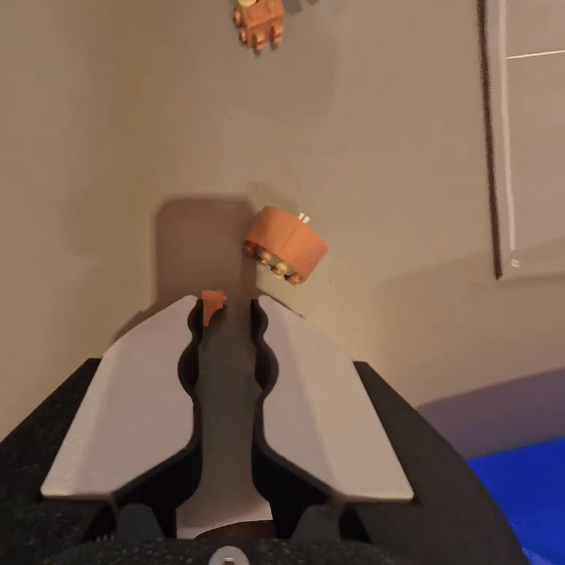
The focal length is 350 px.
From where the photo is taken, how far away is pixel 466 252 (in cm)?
17.9

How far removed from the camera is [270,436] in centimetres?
7.1

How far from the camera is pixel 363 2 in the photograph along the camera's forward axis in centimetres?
18.2

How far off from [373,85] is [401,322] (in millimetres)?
108

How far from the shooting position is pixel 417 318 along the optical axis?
0.17m

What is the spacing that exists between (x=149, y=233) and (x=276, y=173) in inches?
2.57

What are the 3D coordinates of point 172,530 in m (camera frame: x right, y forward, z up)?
(-0.052, 0.148, -0.119)

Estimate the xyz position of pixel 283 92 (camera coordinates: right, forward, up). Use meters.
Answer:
(-0.002, 0.175, 0.084)

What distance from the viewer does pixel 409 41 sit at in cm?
18.2

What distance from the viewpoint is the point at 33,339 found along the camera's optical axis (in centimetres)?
15.3

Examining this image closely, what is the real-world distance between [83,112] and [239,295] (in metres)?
0.11

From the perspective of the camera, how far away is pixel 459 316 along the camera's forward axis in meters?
0.18

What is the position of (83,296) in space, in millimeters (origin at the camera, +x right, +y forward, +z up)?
(-97, 158, -7)

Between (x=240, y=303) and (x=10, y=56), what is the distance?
0.520 ft

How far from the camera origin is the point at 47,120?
6.38 inches

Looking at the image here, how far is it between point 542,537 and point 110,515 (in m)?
0.12

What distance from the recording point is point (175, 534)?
151 millimetres
